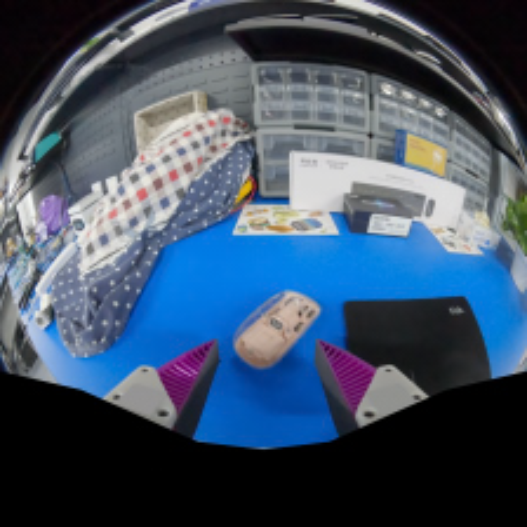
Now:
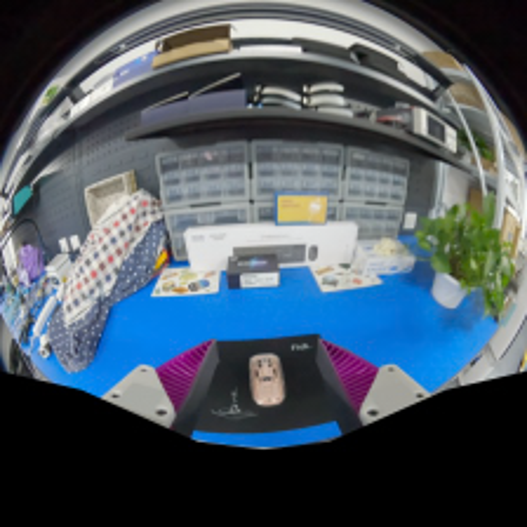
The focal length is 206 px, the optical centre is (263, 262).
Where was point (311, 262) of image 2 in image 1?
[426, 218]
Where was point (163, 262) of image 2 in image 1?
[246, 195]
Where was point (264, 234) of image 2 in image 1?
[389, 172]
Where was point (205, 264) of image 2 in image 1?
[311, 201]
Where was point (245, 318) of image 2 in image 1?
[389, 270]
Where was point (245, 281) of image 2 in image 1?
[374, 223]
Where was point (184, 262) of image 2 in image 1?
[276, 198]
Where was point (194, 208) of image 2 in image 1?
[299, 129]
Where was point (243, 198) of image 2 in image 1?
[362, 130]
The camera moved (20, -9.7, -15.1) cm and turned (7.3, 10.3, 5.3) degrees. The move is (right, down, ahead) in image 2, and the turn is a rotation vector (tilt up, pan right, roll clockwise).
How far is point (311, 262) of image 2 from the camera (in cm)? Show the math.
In image 1: (426, 218)
Lens distortion: too large to triangulate
Estimated depth: about 66.3 cm
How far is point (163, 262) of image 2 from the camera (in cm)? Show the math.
In image 1: (246, 195)
Lens distortion: too large to triangulate
Estimated depth: about 66.2 cm
